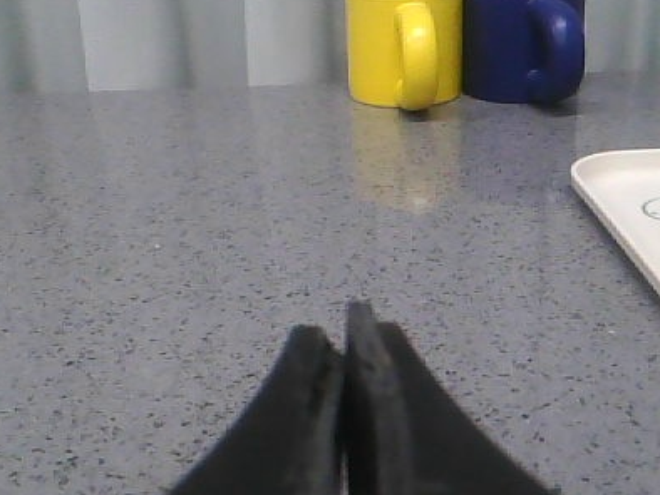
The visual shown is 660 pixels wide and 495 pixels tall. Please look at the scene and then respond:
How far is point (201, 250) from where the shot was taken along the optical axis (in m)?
0.387

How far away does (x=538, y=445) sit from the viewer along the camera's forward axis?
24.9 cm

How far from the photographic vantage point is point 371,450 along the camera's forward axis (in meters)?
0.096

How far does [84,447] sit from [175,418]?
0.028 m

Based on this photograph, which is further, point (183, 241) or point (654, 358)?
point (183, 241)

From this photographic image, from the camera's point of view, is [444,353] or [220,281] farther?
[220,281]

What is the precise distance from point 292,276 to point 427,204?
0.100m

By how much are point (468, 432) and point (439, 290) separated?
9.98 inches

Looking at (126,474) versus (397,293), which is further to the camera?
(397,293)

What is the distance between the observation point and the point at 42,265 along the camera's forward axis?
1.250 ft

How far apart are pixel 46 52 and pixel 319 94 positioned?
0.236 m

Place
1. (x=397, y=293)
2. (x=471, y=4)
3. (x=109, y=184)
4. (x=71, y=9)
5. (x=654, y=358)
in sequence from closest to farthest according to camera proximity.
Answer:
(x=654, y=358) → (x=397, y=293) → (x=109, y=184) → (x=471, y=4) → (x=71, y=9)

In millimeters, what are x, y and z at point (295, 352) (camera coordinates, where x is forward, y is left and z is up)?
(111, 5, -14)

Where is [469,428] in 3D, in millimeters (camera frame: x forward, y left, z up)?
(89, -15, -19)

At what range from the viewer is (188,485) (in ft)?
0.255

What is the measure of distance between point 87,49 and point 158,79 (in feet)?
0.198

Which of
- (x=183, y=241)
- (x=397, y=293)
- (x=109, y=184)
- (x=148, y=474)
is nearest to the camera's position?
(x=148, y=474)

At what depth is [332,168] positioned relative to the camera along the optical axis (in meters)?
0.481

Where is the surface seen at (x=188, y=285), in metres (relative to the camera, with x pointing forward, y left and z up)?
(0.355, 0.061, -0.016)

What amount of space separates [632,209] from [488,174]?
8.7 centimetres

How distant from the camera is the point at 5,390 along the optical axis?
0.958 ft

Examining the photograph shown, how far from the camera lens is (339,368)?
115mm

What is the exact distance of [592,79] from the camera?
64.5 cm
